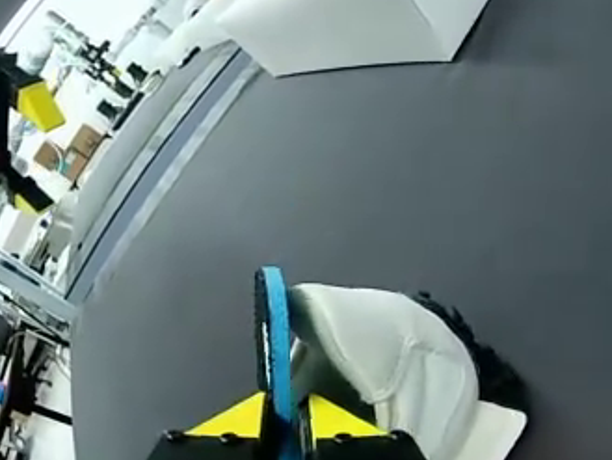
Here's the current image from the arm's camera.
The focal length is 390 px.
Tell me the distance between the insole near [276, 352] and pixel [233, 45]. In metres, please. Straight line: 1.207 m.
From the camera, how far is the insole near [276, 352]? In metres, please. Roughly 0.105 m.
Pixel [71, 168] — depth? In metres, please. Maybe 3.689 m.
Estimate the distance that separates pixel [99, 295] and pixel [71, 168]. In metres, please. Best guess: 3.749 m.
